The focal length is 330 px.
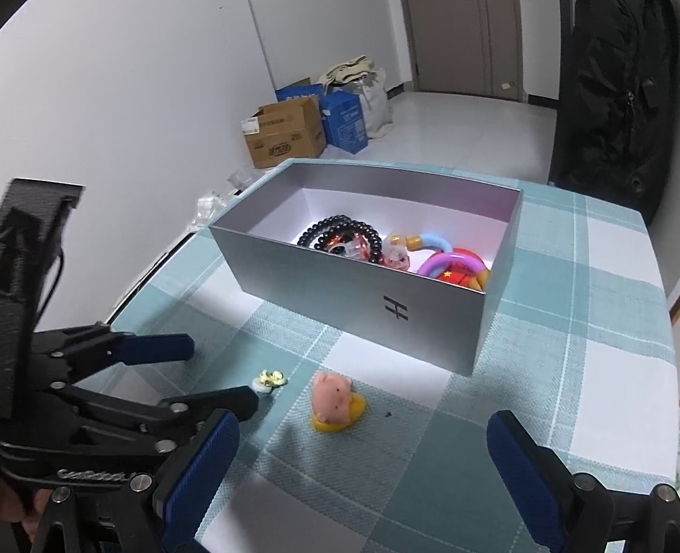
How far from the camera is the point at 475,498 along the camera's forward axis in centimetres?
10.9

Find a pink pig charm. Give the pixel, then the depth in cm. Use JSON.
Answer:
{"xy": [334, 400], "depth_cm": 14.2}

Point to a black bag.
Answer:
(616, 86)

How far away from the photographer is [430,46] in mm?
1916

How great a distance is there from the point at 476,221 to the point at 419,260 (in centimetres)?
5.0

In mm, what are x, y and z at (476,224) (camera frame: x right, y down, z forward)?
(89, -37, 200)

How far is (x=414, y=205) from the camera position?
222 mm

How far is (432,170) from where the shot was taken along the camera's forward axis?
1.095ft

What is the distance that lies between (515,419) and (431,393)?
71mm

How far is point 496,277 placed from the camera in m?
0.139

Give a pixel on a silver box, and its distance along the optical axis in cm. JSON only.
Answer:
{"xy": [358, 292], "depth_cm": 16.0}

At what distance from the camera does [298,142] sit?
3.627 feet

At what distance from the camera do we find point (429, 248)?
0.235 metres

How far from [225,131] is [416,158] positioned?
781 millimetres

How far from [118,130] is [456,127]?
1525 mm

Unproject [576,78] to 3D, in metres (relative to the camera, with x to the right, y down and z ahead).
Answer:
(0.300, -0.281, 0.288)

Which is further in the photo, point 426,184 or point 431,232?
point 431,232

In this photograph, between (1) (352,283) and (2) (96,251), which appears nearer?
(1) (352,283)

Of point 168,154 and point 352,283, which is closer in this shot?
point 352,283

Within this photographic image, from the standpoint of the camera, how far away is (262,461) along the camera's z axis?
0.145 metres
